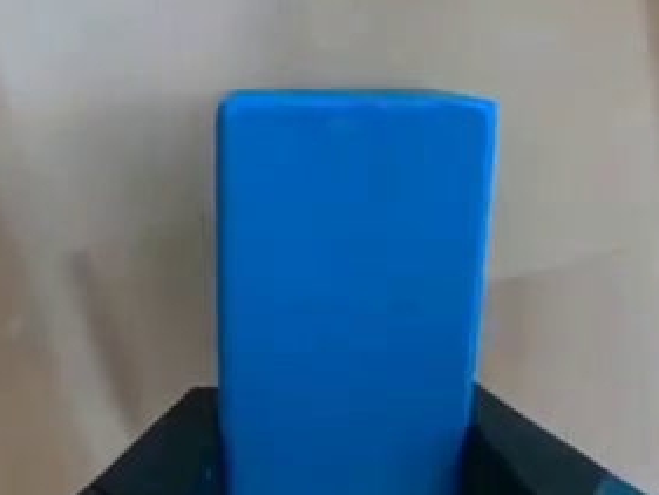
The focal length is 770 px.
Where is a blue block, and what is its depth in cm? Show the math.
Location: (355, 170)
Edges: (219, 340), (477, 340)
Apparent size = 477 - 219 = 258 px
Physical size ≈ 2.9 cm
Depth = focal length × physical size / apparent size = 770 × 2.9 / 258 = 8.7 cm
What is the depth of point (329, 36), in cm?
10.9
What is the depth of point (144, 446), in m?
0.09
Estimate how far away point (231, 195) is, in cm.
8.2
